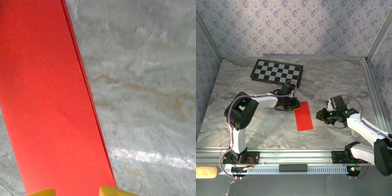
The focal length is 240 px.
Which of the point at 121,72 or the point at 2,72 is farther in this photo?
the point at 2,72

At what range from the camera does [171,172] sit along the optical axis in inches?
5.14

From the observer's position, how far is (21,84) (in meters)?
0.18

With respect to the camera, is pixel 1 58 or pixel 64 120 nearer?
pixel 64 120

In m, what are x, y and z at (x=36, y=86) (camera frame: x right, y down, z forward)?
(-0.046, -0.008, 0.175)

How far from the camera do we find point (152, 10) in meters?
0.12

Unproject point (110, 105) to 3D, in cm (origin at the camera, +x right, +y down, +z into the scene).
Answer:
(0.7, 0.5, 14.3)

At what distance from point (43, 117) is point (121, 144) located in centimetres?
6.6

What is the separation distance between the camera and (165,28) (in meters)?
0.12

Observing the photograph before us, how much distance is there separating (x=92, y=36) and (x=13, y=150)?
0.13 metres

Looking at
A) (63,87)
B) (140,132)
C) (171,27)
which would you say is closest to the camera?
(171,27)

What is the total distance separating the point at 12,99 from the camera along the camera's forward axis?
196 millimetres

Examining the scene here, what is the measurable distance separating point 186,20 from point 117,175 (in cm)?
9.6

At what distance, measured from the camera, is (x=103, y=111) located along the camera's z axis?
14.7 cm

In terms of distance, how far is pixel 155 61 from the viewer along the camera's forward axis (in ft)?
0.40

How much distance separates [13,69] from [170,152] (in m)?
0.13

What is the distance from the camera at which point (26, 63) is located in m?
0.18

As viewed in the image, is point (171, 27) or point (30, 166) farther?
point (30, 166)

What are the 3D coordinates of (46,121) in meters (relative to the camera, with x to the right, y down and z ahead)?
(-0.039, 0.018, 0.178)

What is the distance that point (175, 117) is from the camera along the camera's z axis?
0.403 ft

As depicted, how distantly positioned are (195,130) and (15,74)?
135 millimetres

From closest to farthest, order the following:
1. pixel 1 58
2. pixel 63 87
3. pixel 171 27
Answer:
1. pixel 171 27
2. pixel 63 87
3. pixel 1 58

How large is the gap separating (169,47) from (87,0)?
0.05m
